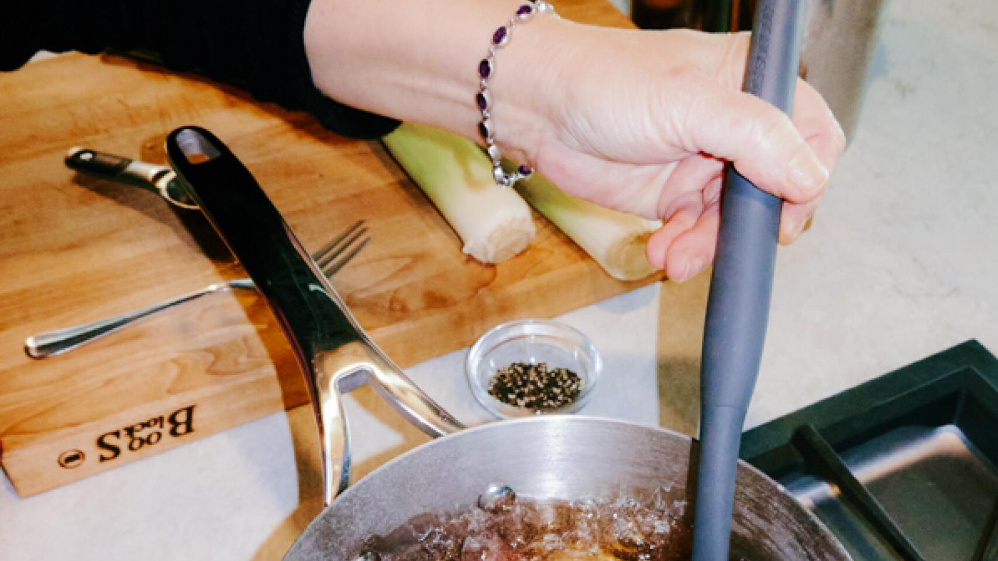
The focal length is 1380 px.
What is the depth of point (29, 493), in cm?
60.8
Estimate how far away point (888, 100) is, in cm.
83.3
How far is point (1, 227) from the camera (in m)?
0.681
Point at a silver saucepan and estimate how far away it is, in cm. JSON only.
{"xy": [462, 486], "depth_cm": 50.6}
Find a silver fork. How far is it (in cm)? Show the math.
Pixel: (243, 283)
Endpoints: (25, 350), (369, 237)
Apparent size = sqrt((369 - 25)**2 + (350 - 237)**2) = 362 px
Actual size ~ 17.7 cm
Distance = focal length * actual size / apparent size = 1380 * 17.7 / 362 = 67.5 cm
